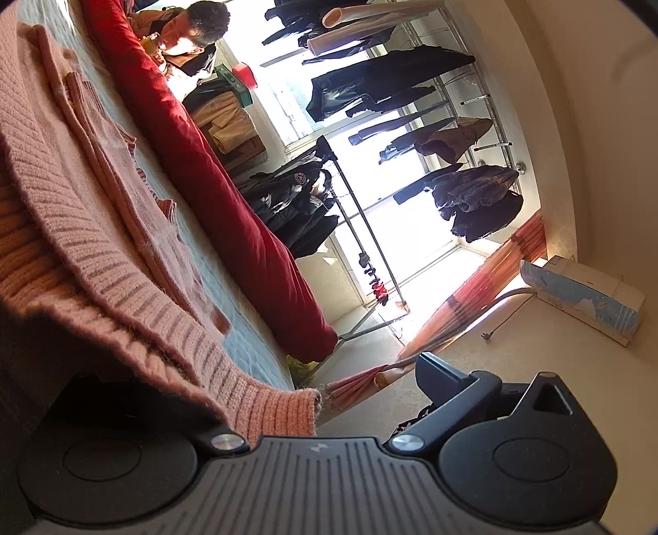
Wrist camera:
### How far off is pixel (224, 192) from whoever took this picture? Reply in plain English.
That's 68.7cm.

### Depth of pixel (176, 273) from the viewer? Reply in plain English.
I'd say 33.1cm.

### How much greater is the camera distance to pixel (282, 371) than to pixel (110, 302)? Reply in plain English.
Approximately 61.1cm.

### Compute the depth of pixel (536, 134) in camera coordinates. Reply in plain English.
Roughly 140.4cm.

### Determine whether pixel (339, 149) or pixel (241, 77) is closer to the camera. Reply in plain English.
Pixel (241, 77) is closer.

